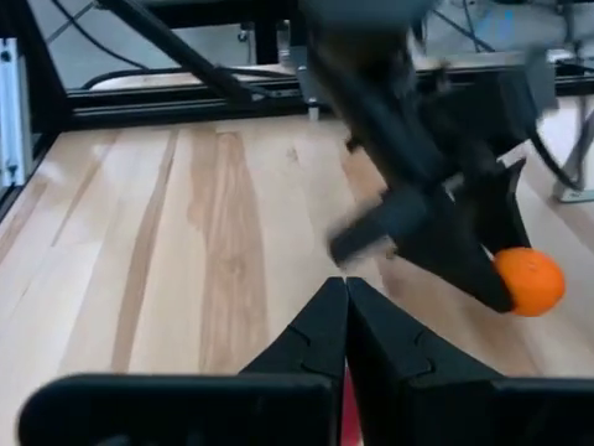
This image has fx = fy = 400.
**Tell me how far into the scene pixel x=25, y=335 sits, measured from the camera.
(1) 273 mm
(2) 934 mm
(3) 147 mm
(4) 505 mm**
1

**Can you estimate how far pixel x=506, y=362 is from pixel x=21, y=89?
(1) 504 mm
(2) 277 mm**
1

**i need the depth for pixel x=506, y=362
(1) 64 mm
(2) 247 mm
(3) 125 mm
(4) 486 mm**
2

**Who's farther from the camera here, pixel x=271, y=274 or pixel x=269, y=99?
(1) pixel x=269, y=99
(2) pixel x=271, y=274**
1

**Pixel x=271, y=274 and pixel x=25, y=335: distance?
(1) 102 mm
(2) 287 mm
(3) 482 mm
(4) 171 mm**
4

**How far away does pixel x=433, y=159 sit from the point where this was shot?
(1) 106 mm
(2) 229 mm**
2

